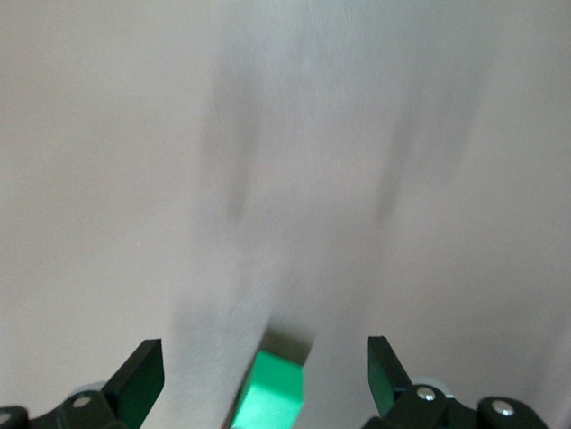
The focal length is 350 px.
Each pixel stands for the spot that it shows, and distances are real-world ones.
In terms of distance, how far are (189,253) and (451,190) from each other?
178 mm

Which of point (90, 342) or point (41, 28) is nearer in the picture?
point (41, 28)

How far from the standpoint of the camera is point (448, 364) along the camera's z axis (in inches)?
9.71

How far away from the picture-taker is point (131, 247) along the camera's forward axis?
0.239 meters

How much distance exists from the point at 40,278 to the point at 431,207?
0.894 feet

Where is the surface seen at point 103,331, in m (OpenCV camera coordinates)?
(-0.131, 0.084, 0.250)

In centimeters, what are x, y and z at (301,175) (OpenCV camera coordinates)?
(1.0, -2.5, 22.5)

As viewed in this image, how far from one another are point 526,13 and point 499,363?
0.229m

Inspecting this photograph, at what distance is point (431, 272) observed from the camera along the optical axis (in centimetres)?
23.4

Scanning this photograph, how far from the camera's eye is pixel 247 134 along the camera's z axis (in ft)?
0.727

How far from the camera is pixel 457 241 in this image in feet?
0.752

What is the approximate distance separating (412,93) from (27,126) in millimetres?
246

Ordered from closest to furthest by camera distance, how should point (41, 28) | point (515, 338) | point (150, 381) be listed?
point (150, 381) < point (41, 28) < point (515, 338)

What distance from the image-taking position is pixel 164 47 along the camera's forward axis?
213 mm

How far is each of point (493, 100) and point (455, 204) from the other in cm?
6.7

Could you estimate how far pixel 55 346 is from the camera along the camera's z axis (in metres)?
0.254

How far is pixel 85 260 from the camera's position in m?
0.241

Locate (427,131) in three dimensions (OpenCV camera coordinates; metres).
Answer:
(0.089, -0.052, 0.216)

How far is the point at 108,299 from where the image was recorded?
0.246 meters

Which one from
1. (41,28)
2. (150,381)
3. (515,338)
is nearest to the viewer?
(150,381)

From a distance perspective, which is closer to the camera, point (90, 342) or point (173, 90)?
point (173, 90)

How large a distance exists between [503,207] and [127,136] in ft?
0.813

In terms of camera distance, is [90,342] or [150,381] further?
[90,342]
